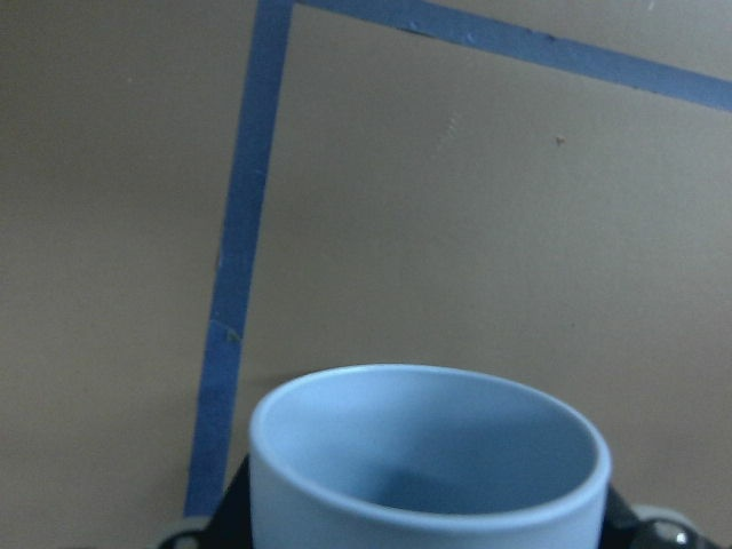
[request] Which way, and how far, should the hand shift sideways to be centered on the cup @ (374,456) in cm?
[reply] 1.0 centimeters left, roughly.
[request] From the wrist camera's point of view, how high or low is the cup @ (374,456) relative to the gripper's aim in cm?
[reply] A correction of 1.0 centimeters up.
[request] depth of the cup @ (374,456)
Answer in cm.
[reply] That's 14.5 centimeters.
